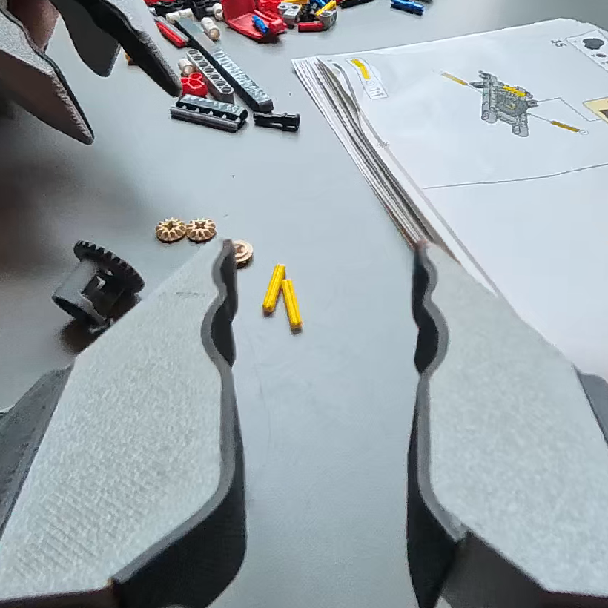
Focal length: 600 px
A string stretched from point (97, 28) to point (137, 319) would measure 20.1 cm.
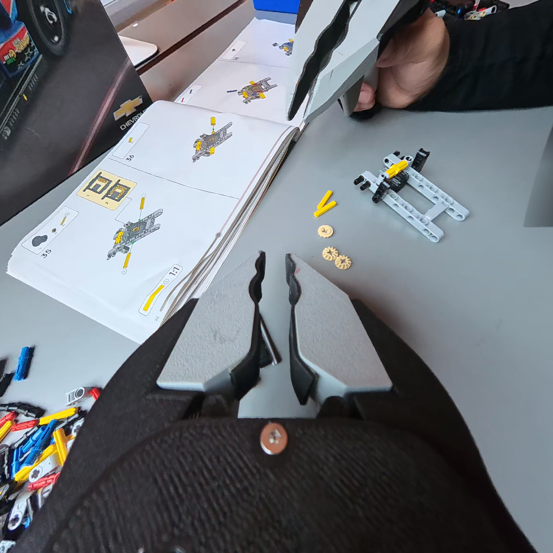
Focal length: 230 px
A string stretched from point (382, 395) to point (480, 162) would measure 27.2 cm.
